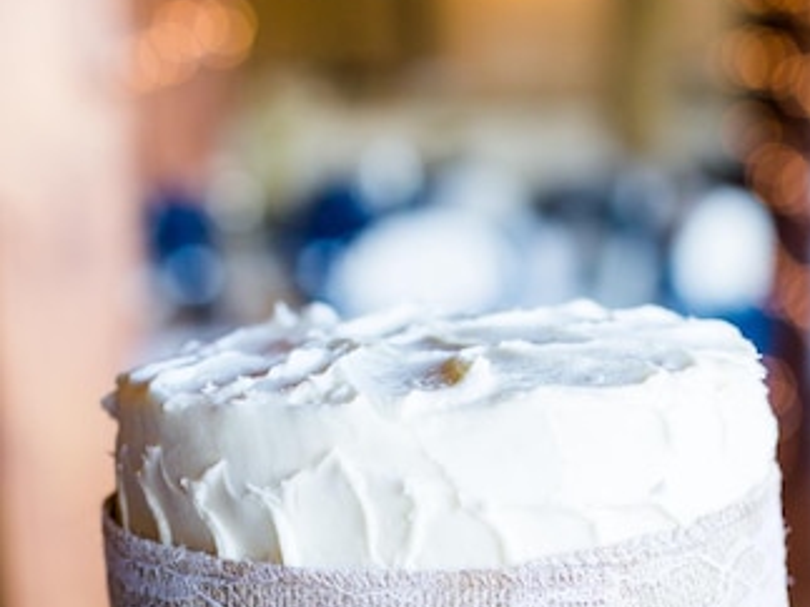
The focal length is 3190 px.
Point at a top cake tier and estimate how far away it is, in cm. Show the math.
Position in the image: (447, 565)
Endpoints: (111, 585), (783, 545)
Apparent size = √((783 − 111)² + (585 − 545)²) = 673 px
Actual size ≈ 15.6 cm
Depth = focal length × actual size ÷ apparent size = 3190 × 15.6 ÷ 673 = 73.9 cm
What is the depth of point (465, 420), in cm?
71.9
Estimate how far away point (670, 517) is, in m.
0.745
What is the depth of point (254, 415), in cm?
72.9
